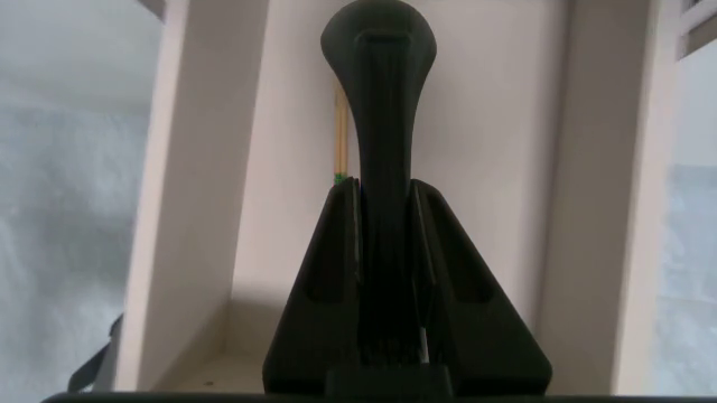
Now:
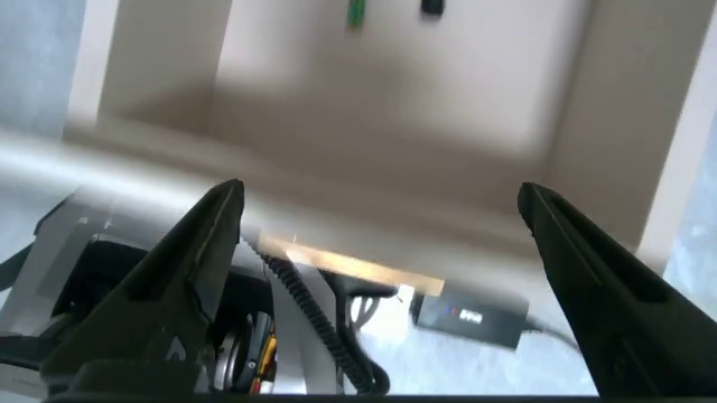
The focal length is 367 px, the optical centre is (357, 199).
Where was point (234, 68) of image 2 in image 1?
[243, 279]
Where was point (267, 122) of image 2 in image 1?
[275, 323]
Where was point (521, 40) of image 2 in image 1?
[497, 223]
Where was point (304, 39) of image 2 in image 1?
[299, 245]
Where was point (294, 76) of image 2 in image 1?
[294, 280]
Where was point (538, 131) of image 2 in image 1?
[525, 312]
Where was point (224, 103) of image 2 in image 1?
[237, 310]
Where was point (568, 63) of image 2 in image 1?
[543, 248]
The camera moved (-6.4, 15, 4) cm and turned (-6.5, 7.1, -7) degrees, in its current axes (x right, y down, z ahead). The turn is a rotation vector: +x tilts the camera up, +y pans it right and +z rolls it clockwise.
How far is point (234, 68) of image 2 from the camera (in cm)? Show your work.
In image 1: (243, 279)
Lens distortion: small
With the camera's turn undone = (243, 279) rotated by (6.5, -7.1, 7) degrees = (186, 221)
Shift in y = 221 - 68 = 153 px
Pixels from centre = 221 - 199 = 22 px
Depth = (focal length × move down - pixels from centre × move ahead) / shift = (367 × 15 - 22 × 4) / 153 = (5505 - 88) / 153 = 5417 / 153 = 35.4 cm
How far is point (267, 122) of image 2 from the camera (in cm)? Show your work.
In image 1: (275, 323)
Lens distortion: small
With the camera's turn undone = (275, 323) rotated by (6.5, -7.1, 7) degrees = (217, 268)
Shift in y = 268 - 122 = 146 px
Pixels from centre = 268 - 199 = 69 px
Depth = (focal length × move down - pixels from centre × move ahead) / shift = (367 × 15 - 69 × 4) / 146 = (5505 - 276) / 146 = 5229 / 146 = 35.8 cm
